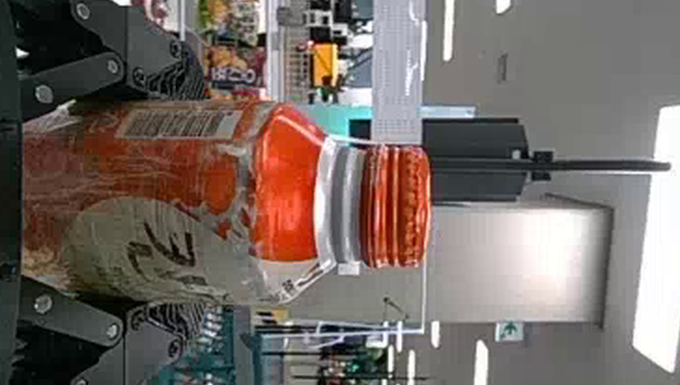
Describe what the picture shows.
A sideways view of a black gripper holding a capped drink with a printed wrapper, with store shelves, a grey ceiling and bright lights behind it.
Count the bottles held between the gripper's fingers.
Just one
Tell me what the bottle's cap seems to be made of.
It seems to be made of plastic.
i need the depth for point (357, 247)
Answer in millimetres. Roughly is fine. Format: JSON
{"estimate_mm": 129}
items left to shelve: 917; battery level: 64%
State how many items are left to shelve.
There are 917 items left to shelve.
